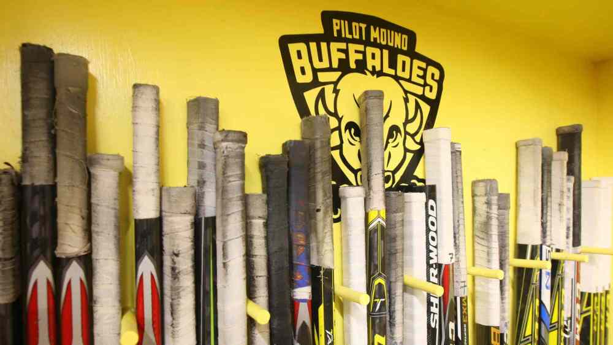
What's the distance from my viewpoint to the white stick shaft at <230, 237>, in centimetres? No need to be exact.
46 cm

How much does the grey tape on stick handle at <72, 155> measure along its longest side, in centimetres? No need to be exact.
20 cm

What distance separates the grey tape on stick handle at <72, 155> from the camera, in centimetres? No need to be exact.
42 cm

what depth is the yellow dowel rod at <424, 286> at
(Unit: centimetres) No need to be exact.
58 cm

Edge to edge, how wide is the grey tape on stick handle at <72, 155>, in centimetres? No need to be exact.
3 cm

